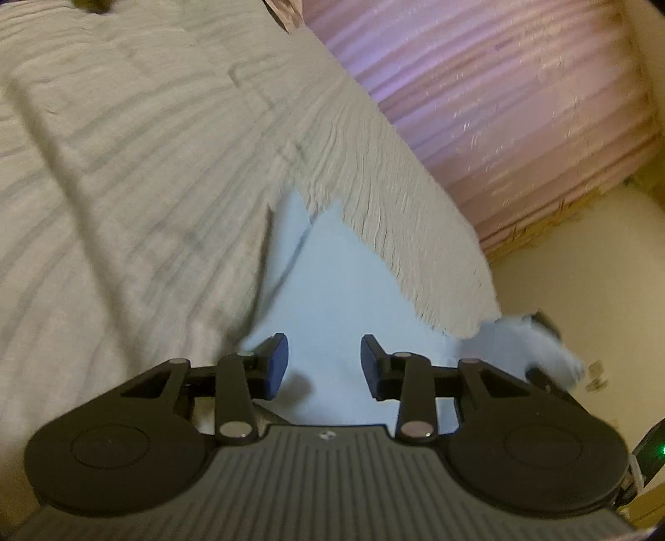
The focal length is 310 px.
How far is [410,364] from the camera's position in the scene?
93 millimetres

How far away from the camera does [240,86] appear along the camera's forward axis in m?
0.330

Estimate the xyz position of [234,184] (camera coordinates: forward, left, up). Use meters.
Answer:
(0.230, 0.072, 0.062)

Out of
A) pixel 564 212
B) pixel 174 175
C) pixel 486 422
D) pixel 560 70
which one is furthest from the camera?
pixel 564 212

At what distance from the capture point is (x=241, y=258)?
8.00 inches

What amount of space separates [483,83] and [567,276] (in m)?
1.392

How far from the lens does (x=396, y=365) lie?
9.9 cm

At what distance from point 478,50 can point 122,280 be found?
1881 mm

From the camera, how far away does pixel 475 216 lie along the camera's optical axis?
6.429 ft

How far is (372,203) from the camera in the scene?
51.4 cm

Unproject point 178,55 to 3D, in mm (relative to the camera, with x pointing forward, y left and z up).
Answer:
(226, 146, 203)

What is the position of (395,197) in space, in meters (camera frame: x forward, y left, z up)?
(0.664, -0.152, 0.147)

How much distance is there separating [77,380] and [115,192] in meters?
0.104

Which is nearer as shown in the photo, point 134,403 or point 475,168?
point 134,403

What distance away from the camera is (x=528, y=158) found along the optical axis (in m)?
1.601

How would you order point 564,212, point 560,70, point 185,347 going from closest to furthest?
point 185,347 → point 560,70 → point 564,212

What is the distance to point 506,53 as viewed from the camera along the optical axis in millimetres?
1214

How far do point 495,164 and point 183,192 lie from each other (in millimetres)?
1994

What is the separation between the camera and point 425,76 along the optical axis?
1.431 metres

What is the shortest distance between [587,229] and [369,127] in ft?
6.653

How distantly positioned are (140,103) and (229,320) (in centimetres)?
16.7

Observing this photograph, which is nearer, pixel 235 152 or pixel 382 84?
pixel 235 152

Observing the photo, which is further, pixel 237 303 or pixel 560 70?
pixel 560 70
